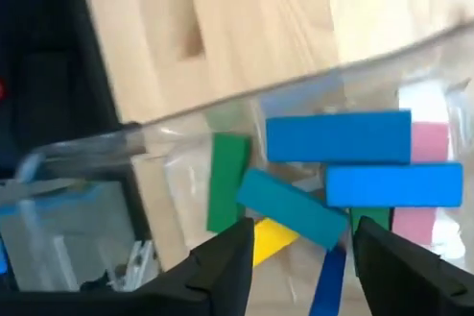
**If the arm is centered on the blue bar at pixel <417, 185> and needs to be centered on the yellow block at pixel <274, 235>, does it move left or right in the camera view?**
left

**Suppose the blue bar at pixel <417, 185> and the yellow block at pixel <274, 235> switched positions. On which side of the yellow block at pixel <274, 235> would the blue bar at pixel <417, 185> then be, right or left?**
left

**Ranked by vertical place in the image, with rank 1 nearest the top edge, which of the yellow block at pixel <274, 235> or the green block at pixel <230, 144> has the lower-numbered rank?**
the green block

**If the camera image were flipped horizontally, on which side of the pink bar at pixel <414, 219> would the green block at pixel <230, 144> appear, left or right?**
right

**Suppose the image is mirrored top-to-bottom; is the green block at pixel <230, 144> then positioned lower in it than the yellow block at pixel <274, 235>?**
yes

